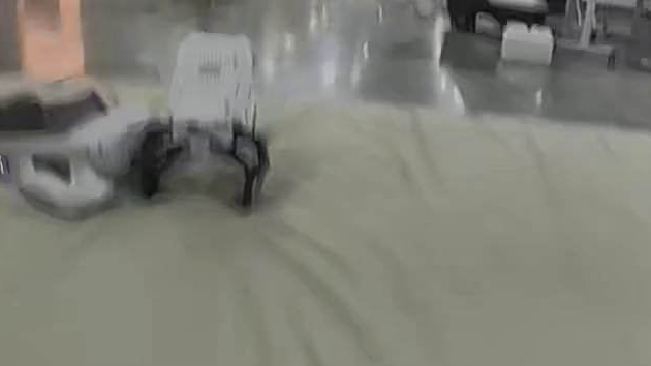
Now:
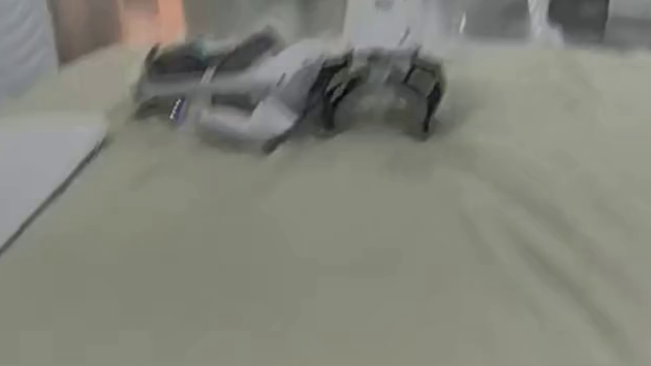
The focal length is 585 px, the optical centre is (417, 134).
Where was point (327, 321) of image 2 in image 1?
out of view
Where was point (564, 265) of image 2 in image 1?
out of view
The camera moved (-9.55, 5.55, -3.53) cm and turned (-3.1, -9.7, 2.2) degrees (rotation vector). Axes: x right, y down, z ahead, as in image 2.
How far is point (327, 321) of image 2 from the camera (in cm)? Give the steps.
In image 1: out of view, so can't triangulate
Estimated depth ≈ 44.7 cm
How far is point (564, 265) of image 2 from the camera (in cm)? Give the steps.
In image 1: out of view, so can't triangulate
Estimated depth ≈ 51.3 cm
